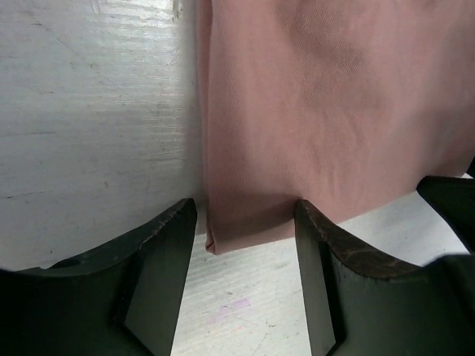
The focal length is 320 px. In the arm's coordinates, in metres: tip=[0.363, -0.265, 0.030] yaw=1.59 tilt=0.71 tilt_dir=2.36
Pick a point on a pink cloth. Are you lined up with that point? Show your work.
Pink cloth: pixel (350, 85)
Spot straight below the gripper: (241, 204)
Gap right in the image: about 0.062 m
Gap up in the image: about 0.050 m
Image right, in the arm's axes = (cos(yaw), sin(yaw)) = (cos(1.59), sin(1.59)) = (-0.019, 1.000)
Image up, in the arm's axes = (-sin(yaw), cos(yaw)) = (-1.000, -0.019)
Move = gap right * image right + gap up * image up = 0.062 * (-0.019, 1.000) + 0.050 * (-1.000, -0.019) = (-0.051, 0.061) m
New position = tip + move = (0.363, -0.265) + (-0.051, 0.061) = (0.312, -0.204) m
Length of the move = sqrt((-0.051)^2 + 0.061^2) = 0.080 m
Lined up (within 0.02 m)? 0.080 >= 0.02, so no
